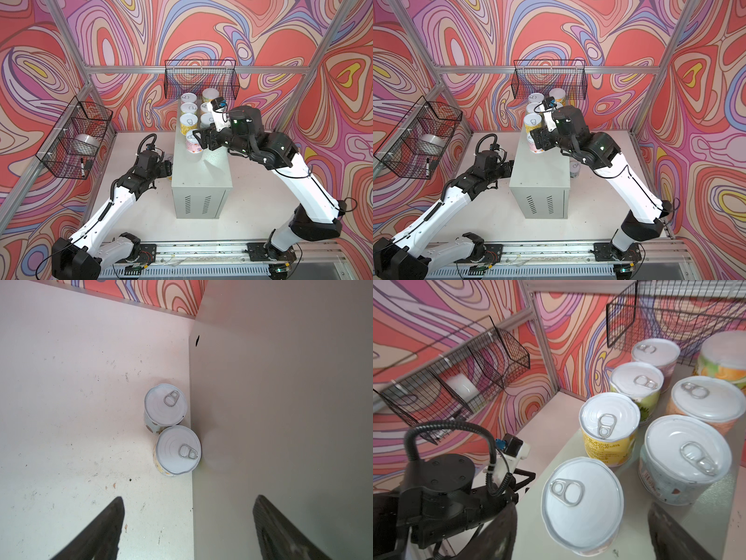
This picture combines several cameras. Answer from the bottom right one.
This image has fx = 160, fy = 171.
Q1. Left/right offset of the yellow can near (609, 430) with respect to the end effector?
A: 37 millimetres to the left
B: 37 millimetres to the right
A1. B

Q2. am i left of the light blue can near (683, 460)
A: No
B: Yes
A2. B

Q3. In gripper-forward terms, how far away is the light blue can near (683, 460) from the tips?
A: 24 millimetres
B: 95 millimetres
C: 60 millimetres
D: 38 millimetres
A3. C

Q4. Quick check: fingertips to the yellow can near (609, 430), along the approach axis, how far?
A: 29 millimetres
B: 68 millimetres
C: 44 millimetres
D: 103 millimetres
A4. D

